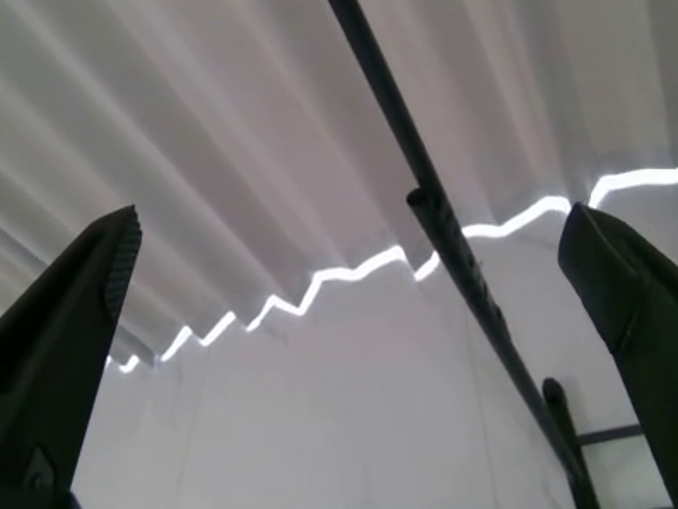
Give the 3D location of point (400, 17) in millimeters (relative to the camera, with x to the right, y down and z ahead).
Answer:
(120, -466, 1084)

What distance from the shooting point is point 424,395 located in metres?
1.256

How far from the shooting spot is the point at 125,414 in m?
1.664

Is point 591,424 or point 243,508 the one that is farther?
point 243,508

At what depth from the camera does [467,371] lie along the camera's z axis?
124.8cm

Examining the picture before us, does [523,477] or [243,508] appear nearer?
[523,477]

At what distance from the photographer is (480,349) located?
1.270 meters

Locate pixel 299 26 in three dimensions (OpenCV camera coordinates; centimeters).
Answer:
(-7.9, -45.6, 109.0)

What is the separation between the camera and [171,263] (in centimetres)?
154.0

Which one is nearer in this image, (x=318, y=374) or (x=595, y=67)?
(x=595, y=67)

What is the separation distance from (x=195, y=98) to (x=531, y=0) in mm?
716

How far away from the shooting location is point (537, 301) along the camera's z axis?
1282mm

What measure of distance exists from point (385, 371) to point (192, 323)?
2.205 feet

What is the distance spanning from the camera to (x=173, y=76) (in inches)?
45.99

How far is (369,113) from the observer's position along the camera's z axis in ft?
4.030

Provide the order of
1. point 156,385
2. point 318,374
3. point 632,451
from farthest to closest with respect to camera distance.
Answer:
point 156,385, point 318,374, point 632,451

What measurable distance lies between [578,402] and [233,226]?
2.950 feet

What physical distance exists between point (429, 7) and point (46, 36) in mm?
767

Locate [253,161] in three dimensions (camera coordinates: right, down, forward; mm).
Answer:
(-208, -228, 1339)

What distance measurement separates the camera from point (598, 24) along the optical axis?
109.7cm

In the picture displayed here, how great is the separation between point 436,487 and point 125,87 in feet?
3.434

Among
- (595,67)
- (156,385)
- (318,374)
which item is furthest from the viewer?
(156,385)

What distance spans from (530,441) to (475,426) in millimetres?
110
